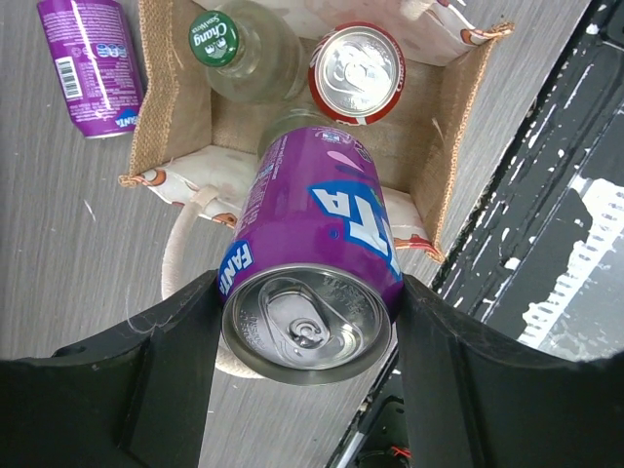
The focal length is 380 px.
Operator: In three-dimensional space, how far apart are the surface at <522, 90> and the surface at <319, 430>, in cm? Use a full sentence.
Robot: The estimated distance from the surface at <319, 430> to the surface at <522, 90> is 44.4 cm.
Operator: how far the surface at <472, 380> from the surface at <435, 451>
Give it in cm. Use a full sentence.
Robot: The direct distance between the surface at <472, 380> and the surface at <435, 451> works out to 3.2 cm.
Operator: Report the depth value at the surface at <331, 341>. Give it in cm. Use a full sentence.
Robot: From the look of it, the surface at <331, 341> is 12.3 cm from the camera.
